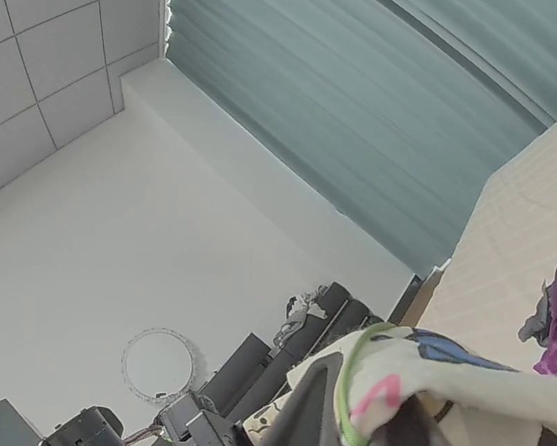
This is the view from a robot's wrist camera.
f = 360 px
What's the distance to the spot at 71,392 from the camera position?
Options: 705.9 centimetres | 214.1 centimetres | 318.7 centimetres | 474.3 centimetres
214.1 centimetres
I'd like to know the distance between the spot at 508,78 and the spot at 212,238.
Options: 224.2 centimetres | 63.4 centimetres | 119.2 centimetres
224.2 centimetres
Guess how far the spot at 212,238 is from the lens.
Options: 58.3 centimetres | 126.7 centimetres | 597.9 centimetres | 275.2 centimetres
275.2 centimetres
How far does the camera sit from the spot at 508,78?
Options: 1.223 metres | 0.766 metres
1.223 metres
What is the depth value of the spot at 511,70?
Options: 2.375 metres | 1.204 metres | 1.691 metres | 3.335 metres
1.204 metres
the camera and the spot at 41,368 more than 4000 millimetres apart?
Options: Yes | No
No
